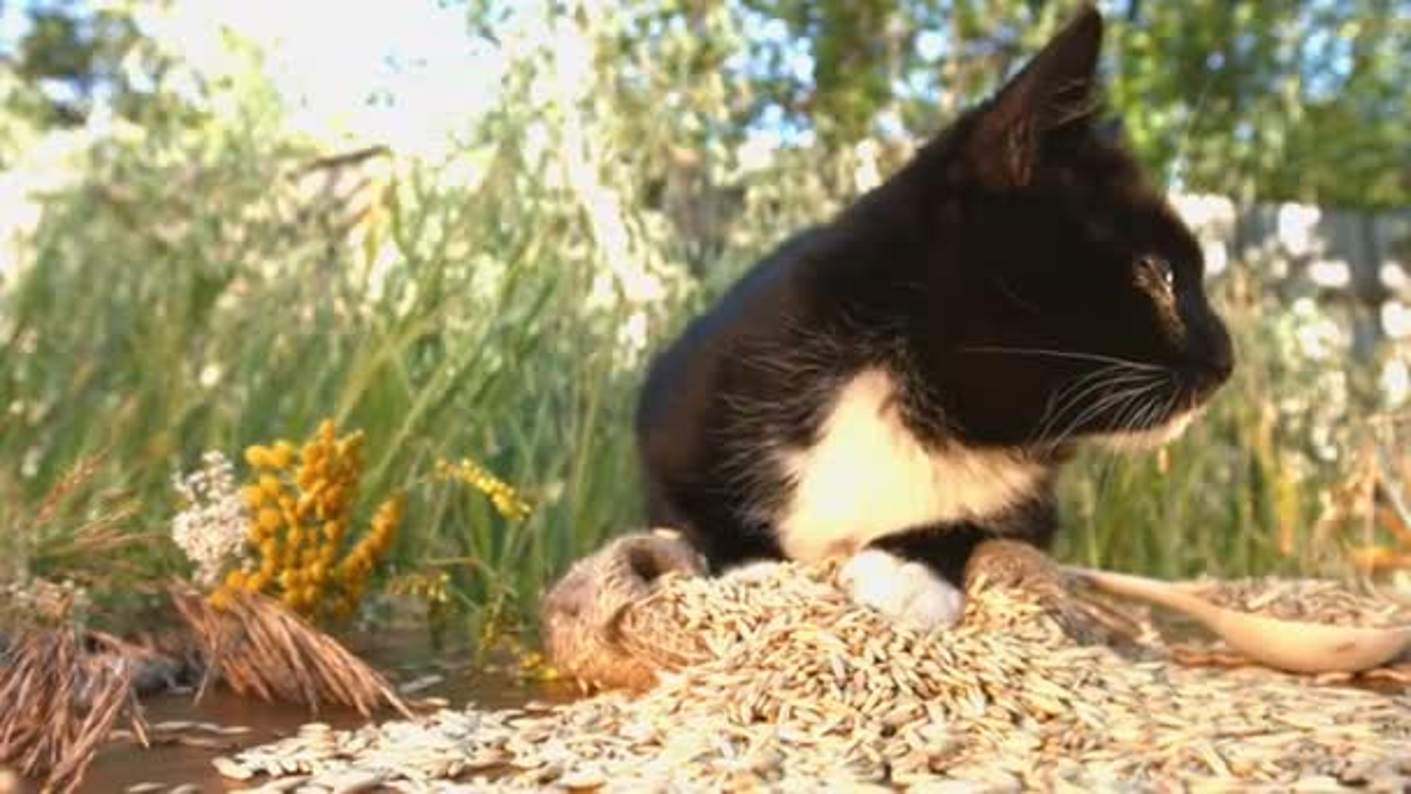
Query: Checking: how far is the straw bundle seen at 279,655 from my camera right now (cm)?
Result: 56.0
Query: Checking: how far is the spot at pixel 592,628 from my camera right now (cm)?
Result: 56.1
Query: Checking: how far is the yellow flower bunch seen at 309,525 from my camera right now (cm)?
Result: 62.8
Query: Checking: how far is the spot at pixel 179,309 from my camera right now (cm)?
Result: 81.3
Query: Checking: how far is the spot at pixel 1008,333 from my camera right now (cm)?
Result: 58.1
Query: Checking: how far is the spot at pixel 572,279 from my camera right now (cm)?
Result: 81.2
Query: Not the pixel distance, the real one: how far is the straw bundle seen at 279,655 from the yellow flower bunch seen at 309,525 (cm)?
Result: 7.3
